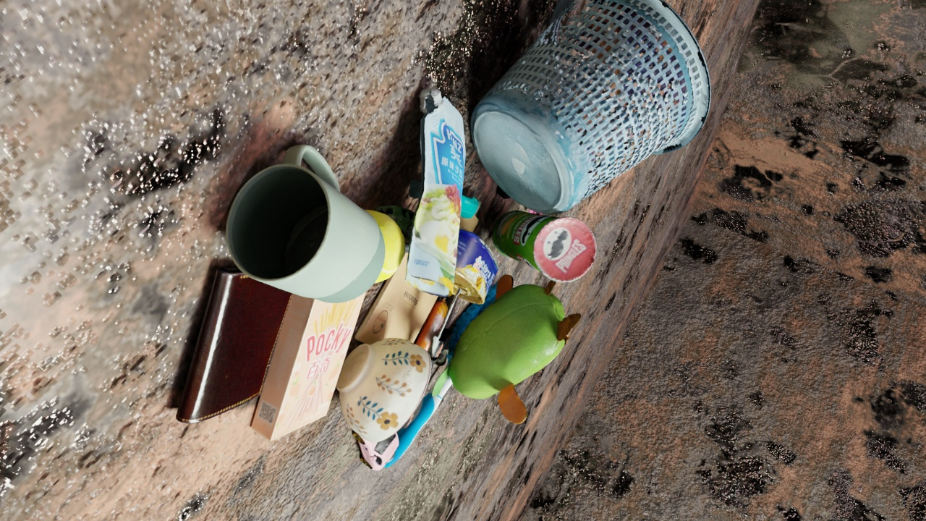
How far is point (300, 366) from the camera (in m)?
0.604
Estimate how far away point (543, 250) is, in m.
0.794
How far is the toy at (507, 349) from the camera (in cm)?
84.9
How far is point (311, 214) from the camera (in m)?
0.459
